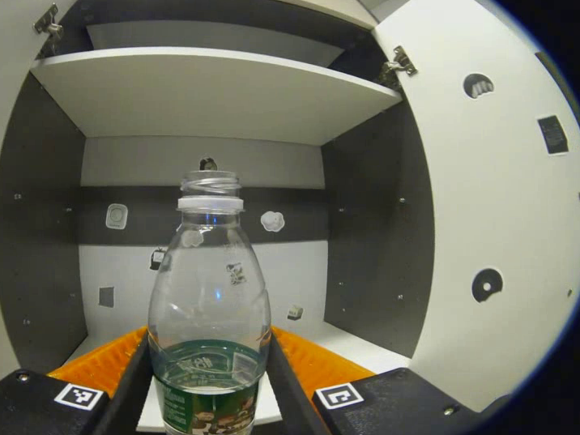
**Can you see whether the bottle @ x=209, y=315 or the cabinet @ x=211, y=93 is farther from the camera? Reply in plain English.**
Probably the cabinet.

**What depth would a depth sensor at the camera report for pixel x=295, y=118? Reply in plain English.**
Around 413 mm.

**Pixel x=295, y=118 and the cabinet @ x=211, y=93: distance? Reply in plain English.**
They're about 160 mm apart.

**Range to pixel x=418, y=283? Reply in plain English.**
Looks like 329 mm.

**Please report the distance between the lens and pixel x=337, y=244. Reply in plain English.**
Its depth is about 522 mm.

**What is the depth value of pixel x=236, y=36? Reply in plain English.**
Around 342 mm.

